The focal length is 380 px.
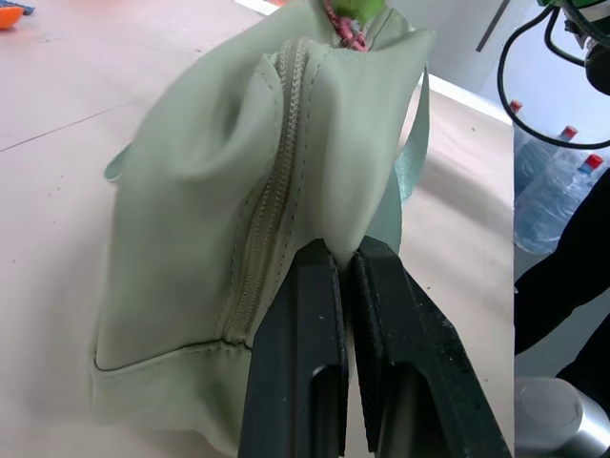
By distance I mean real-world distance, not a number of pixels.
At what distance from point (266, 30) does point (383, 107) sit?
0.144ft

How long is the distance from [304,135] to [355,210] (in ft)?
0.077

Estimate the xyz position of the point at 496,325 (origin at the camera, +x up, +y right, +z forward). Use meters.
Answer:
(-0.069, 0.136, 0.274)

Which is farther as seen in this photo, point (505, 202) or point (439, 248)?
point (505, 202)

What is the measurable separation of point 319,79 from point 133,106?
0.303 m

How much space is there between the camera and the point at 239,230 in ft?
0.333

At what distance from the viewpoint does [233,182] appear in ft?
0.304

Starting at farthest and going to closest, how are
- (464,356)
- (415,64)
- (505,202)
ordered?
(505,202) → (415,64) → (464,356)

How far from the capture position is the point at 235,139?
0.090 meters

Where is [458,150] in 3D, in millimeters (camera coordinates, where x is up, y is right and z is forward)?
(103, 191, 482)

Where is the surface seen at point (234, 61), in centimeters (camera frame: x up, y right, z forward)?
(4.4, -2.0, 9.8)

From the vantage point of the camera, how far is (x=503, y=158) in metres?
0.501

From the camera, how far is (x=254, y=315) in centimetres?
10.6

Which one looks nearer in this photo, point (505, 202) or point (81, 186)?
point (81, 186)

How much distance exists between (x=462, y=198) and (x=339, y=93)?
1.119 ft

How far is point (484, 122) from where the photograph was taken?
588mm

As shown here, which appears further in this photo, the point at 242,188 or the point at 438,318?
the point at 242,188

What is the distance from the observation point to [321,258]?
7.8 cm

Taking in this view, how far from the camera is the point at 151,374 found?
0.347 ft

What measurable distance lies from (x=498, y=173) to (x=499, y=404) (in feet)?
1.043

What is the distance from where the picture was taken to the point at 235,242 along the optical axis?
0.336ft

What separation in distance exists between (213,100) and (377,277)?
0.060 metres

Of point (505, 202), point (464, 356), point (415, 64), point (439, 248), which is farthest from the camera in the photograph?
point (505, 202)
